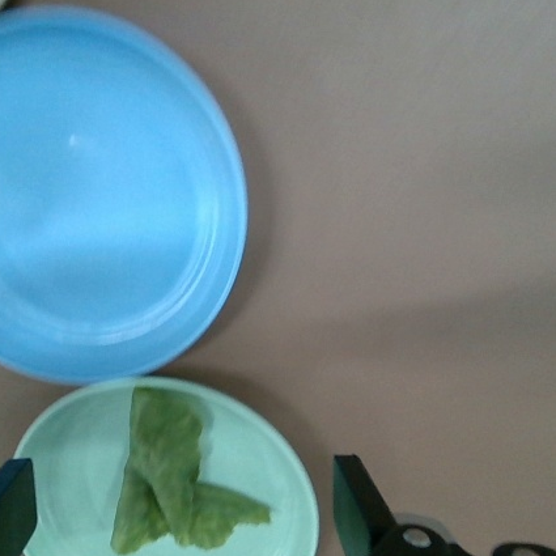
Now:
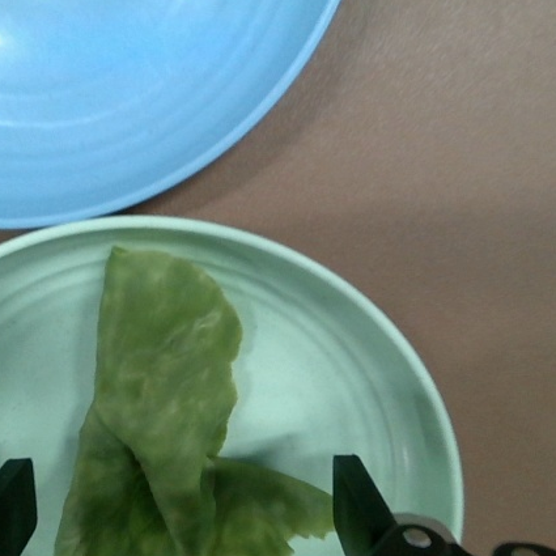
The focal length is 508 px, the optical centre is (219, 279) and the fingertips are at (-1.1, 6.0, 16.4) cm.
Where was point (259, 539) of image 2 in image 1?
[214, 525]
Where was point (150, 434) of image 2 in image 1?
[154, 476]
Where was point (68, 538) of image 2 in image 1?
[119, 521]
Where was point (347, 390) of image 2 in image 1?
[262, 450]
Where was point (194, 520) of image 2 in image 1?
[178, 515]
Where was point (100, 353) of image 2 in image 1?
[130, 437]
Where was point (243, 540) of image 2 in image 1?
[206, 525]
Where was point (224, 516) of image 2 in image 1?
[197, 512]
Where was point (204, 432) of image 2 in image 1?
[182, 474]
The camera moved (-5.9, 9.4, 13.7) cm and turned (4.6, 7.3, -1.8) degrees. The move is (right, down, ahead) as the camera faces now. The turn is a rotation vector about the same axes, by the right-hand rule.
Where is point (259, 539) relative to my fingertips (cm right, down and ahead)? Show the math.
Match in image 1: (214, 525)
Lens distortion: small
Without the rotation = (214, 525) rotated by (-4.6, -7.3, 1.8) degrees = (138, 579)
Disparity in x = 138 − 259 = -121 px
Pixels from centre = 138 − 219 = -81 px
Depth = (focal length × move right − pixels from centre × move ahead) ÷ disparity = (508 × (-5.9) − (-81) × 13.7) ÷ (-121) = (-2997.2 − (-1109.7)) ÷ (-121) = -1887.5 ÷ (-121) = 15.6 cm
Right of the camera = (x − centre x) × depth ÷ focal length = (259 − 219) × 15.6 ÷ 508 = 1.2 cm
Down from the camera = (y − centre y) × depth ÷ focal length = (539 − 279) × 15.6 ÷ 508 = 8.0 cm
Offset = (right, down, depth) − fingertips = (1.2, 8.0, 15.6) − (-1.1, 6.0, 16.4) = (2.3, 2.0, -0.8) cm
Is that point where the fingertips would close? no
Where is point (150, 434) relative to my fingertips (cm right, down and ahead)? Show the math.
Match in image 1: (154, 476)
Lens distortion: small
Without the rotation = (154, 476) rotated by (-4.6, -7.3, 1.8) degrees = (76, 527)
Disparity in y = 527 − 434 = 93 px
Pixels from centre = 527 − 279 = 248 px
Depth = (focal length × move down − pixels from centre × move ahead) ÷ disparity = (508 × 9.4 − 248 × 13.7) ÷ 93 = (4775.2 − 3397.6) ÷ 93 = 1377.6 ÷ 93 = 14.8 cm
Right of the camera = (x − centre x) × depth ÷ focal length = (150 − 219) × 14.8 ÷ 508 = -2.0 cm
Down from the camera = (y − centre y) × depth ÷ focal length = (434 − 279) × 14.8 ÷ 508 = 4.5 cm
Offset = (right, down, depth) − fingertips = (-2.0, 4.5, 14.8) − (-1.1, 6.0, 16.4) = (-0.9, -1.5, -1.6) cm
Is that point where the fingertips would close? maybe
